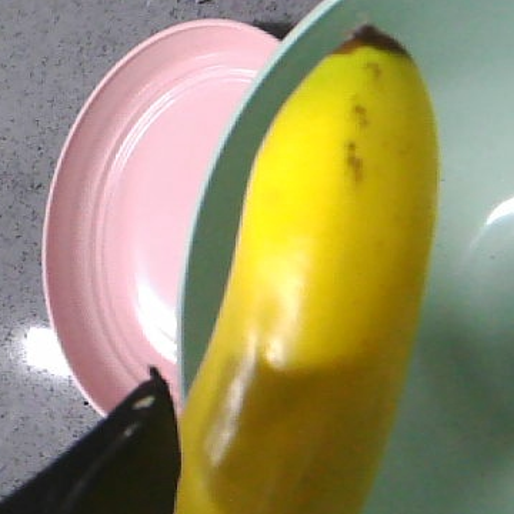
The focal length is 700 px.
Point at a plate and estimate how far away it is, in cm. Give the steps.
Pixel: (140, 149)
Endpoints: (84, 393), (190, 21)
Apparent size = √((190 - 84)² + (393 - 21)²) = 387 px
Actual size ≈ 19.3 cm
Distance from the camera = focal length × actual size / apparent size = 700 × 19.3 / 387 = 34.9 cm
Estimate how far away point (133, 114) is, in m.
0.376
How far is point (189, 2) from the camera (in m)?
0.389
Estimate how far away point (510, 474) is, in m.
0.232
